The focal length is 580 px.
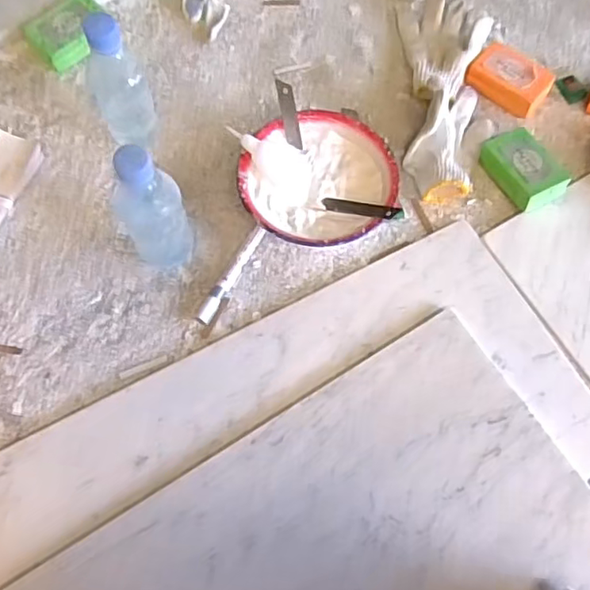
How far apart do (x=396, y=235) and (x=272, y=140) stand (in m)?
0.18

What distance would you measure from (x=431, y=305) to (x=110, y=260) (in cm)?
35.7

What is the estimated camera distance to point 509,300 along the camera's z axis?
63.3cm

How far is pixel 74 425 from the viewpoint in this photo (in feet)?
1.92

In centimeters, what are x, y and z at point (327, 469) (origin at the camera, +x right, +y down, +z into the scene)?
(3.1, 16.7, 54.3)

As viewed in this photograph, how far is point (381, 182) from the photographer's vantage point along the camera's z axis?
2.199 ft

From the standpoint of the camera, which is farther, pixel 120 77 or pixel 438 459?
pixel 120 77

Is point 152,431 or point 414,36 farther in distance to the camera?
point 414,36

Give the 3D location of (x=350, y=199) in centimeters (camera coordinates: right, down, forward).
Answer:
(6.4, -10.6, 66.6)

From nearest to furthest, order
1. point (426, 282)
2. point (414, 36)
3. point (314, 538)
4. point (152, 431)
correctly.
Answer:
point (314, 538) → point (152, 431) → point (426, 282) → point (414, 36)

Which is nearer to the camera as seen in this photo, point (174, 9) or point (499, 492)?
point (499, 492)

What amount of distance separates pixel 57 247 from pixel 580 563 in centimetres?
62.9

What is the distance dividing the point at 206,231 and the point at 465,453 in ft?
1.22

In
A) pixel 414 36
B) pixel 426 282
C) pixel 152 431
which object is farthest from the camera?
pixel 414 36

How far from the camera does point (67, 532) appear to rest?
1.768 ft

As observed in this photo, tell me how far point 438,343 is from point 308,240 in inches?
6.90

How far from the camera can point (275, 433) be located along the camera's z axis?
562mm

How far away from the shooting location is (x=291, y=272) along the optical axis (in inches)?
25.87

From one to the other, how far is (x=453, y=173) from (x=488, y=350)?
0.21 meters

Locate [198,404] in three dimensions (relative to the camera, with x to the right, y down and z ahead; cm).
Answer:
(-9.6, 11.0, 58.3)

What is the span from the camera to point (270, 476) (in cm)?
54.2

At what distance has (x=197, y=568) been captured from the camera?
51.3cm

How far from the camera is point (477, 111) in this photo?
0.76 metres
